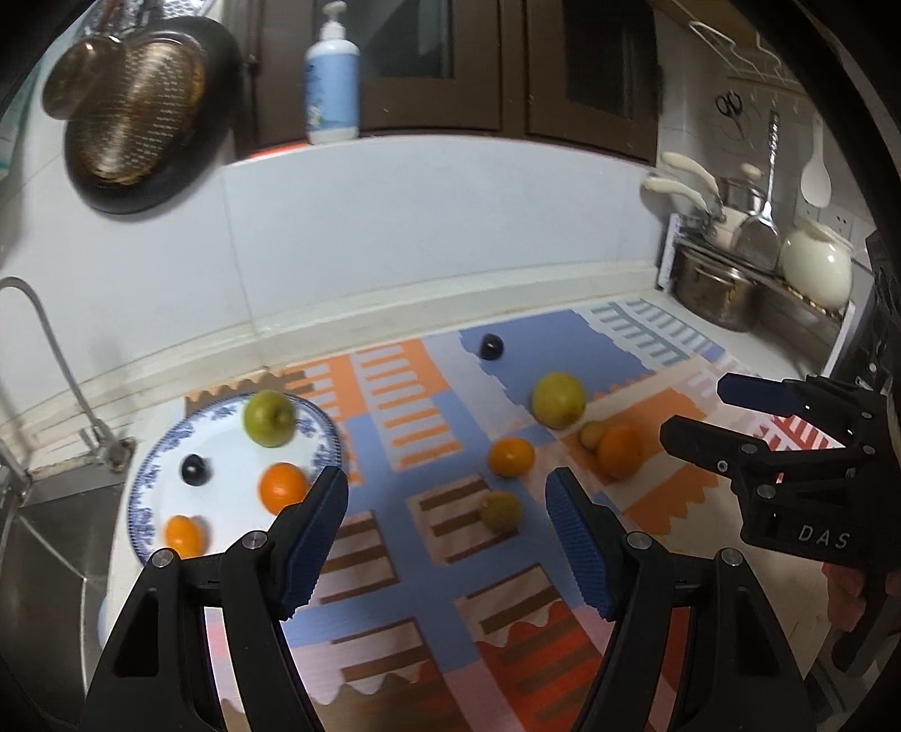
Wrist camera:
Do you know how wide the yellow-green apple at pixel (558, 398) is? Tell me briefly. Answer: 4.9 cm wide.
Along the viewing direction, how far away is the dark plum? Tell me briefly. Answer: Close to 23.3 cm.
